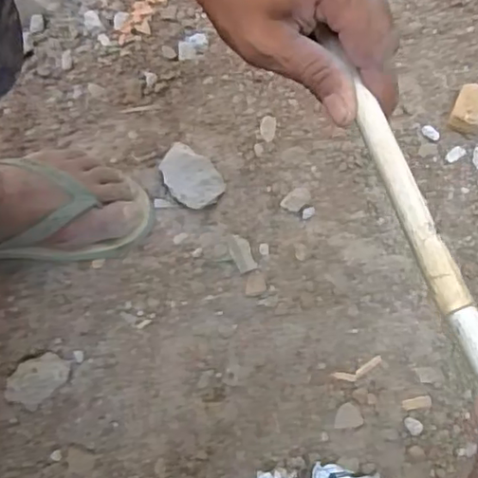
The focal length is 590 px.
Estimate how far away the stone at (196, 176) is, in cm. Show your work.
Opposite edges: (166, 152), (216, 202)
Real size ≈ 7.7 cm
Apparent size = sqrt((216 - 166)^2 + (202 - 152)^2) = 71 px
Distance = focal length * real size / apparent size = 590 * 7.7 / 71 = 64.0 cm
